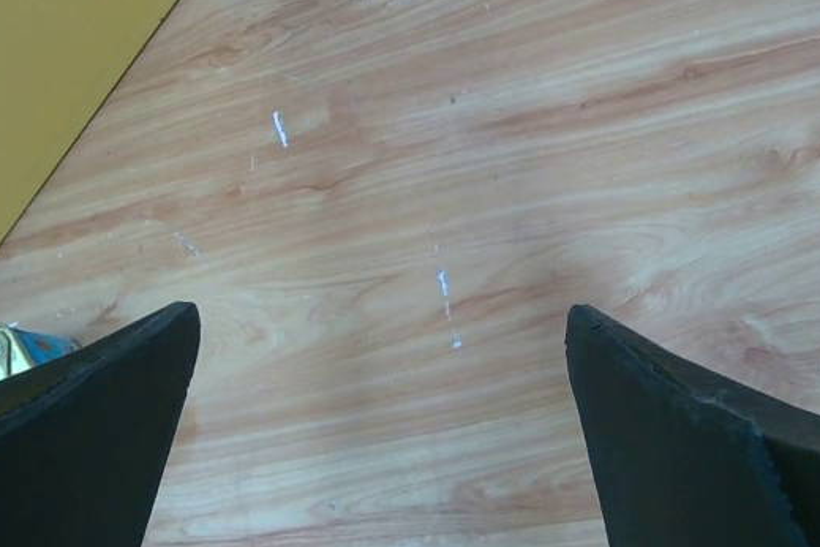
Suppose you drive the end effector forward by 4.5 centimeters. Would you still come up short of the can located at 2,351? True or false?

True.

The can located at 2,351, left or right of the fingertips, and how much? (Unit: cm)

21.5 centimeters to the left.

